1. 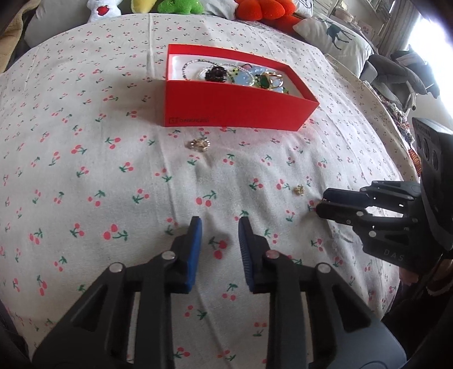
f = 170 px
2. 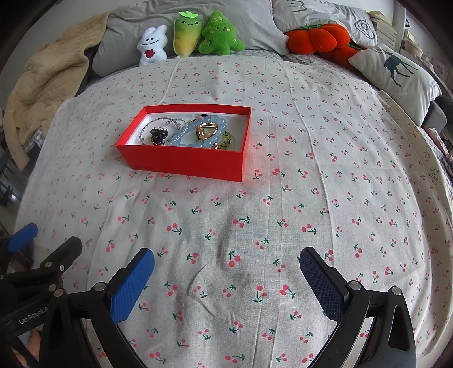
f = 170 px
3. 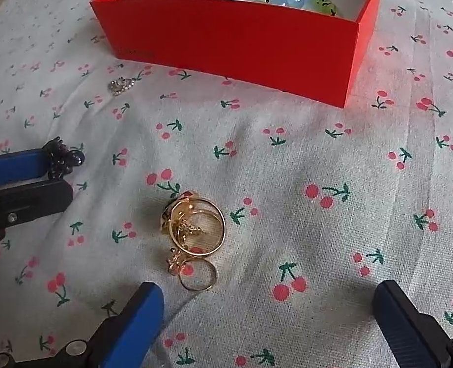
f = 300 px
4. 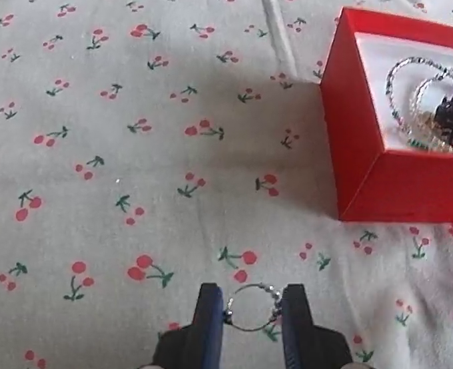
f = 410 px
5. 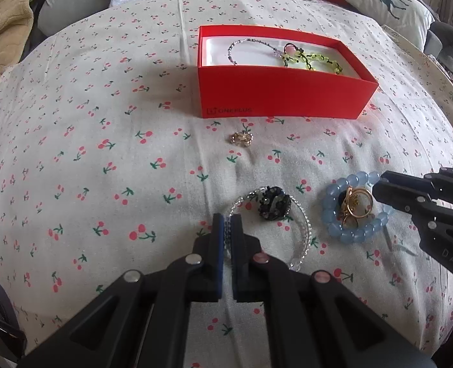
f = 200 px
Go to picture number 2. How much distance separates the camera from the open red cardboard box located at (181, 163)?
21.2 cm
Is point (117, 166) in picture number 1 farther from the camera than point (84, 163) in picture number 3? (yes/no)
no
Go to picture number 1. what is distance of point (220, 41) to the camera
28.8 cm
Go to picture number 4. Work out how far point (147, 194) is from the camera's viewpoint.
17.8 cm
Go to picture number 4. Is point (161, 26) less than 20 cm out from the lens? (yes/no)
no
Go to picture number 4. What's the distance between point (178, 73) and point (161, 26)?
4.3 cm
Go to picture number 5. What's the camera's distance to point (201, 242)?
9.8 cm
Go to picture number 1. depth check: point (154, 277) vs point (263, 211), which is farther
point (263, 211)
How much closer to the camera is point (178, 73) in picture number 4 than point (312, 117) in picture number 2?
7.1 cm
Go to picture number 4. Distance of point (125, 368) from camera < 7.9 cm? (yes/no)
no
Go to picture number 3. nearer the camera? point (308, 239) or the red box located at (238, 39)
point (308, 239)
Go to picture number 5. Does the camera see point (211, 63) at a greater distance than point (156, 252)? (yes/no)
yes
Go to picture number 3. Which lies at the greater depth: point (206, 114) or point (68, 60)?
point (68, 60)
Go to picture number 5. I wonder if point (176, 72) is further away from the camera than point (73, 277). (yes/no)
yes
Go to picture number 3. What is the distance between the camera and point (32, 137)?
18.2 cm
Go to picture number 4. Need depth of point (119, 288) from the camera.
15.4 cm
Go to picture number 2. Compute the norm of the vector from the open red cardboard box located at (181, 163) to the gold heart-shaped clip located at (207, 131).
5.2 cm
